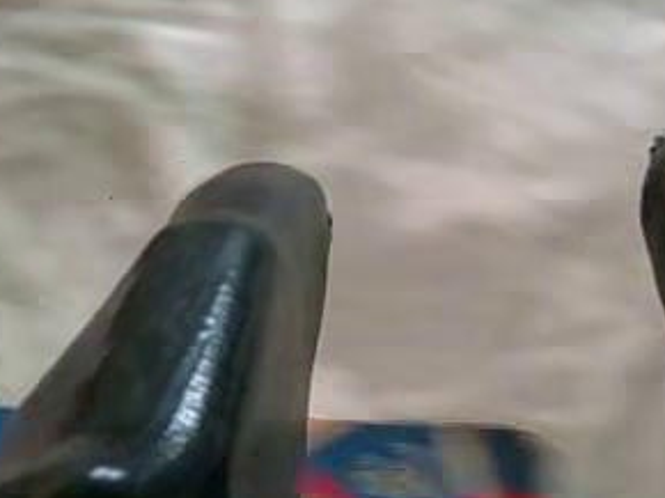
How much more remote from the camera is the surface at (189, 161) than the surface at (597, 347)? Around 2.9 inches deeper.
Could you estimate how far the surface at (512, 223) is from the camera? That's 12.0 inches.
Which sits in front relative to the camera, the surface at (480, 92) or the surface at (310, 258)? Pretty sure it's the surface at (310, 258).
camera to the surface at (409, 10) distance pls Approximately 14.6 inches.
